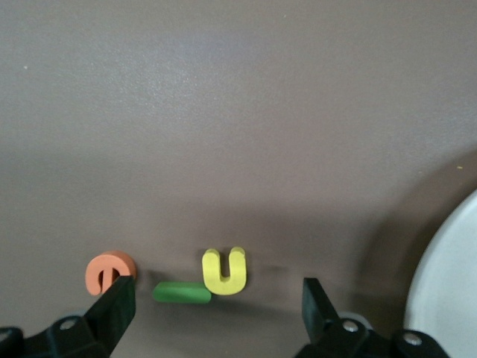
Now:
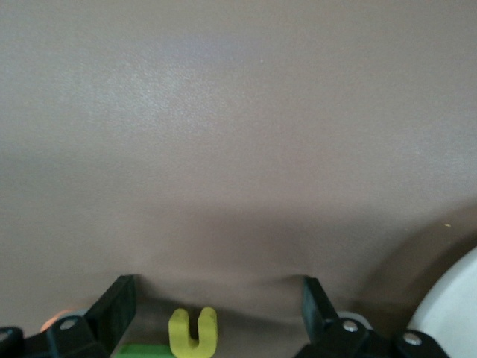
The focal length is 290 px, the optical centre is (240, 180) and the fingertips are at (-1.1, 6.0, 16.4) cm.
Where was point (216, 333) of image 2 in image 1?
[246, 270]
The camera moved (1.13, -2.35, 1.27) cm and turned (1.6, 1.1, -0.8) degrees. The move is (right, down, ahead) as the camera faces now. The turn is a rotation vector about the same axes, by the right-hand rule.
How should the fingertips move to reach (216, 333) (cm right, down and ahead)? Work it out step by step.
In image 1: (246, 270)
Lens distortion: small
Without the rotation = (246, 270) rotated by (-1.6, -1.1, 0.8) degrees = (239, 279)
Disparity in y = 279 - 333 = -54 px
Pixels from centre = 279 - 180 = 99 px
Depth = (focal length · move down - pixels from centre · move ahead) / disparity = (290 · (-2.35) - 99 · 1.27) / (-54) = (-681.5 - 125.73) / (-54) = -807.23 / (-54) = 14.9 cm
Right of the camera = (x - centre x) · depth / focal length = (216 - 240) · 14.9 / 290 = -1.2 cm
Down from the camera = (y - centre y) · depth / focal length = (333 - 180) · 14.9 / 290 = 7.9 cm
From the fingertips = (right, down, depth) - fingertips = (-1.2, 7.9, 14.9) - (-1.1, 6.0, 16.4) = (-0.1, 1.9, -1.5) cm
Between the fingers? no
